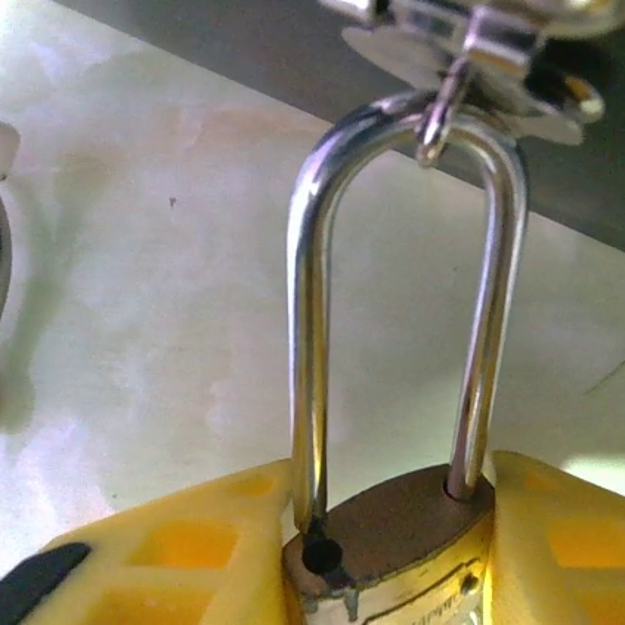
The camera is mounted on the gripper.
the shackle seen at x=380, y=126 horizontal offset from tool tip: 0.1 cm to the left
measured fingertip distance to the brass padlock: 2.7 cm
